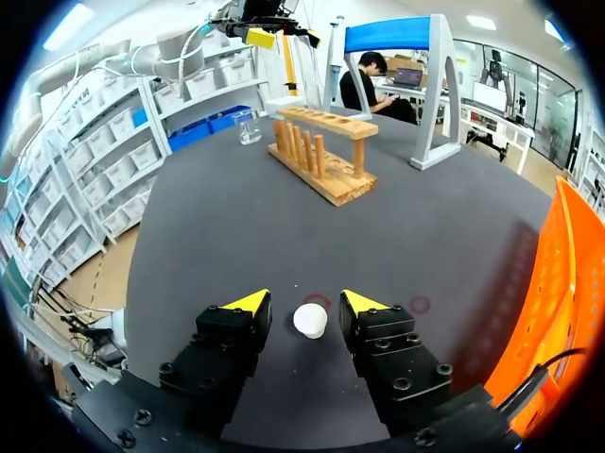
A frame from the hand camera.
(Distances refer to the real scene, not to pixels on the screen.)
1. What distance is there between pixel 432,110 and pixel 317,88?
2.593 m
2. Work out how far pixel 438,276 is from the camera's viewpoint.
0.143 m
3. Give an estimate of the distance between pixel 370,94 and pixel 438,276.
1.638 m
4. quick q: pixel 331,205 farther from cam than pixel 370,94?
no
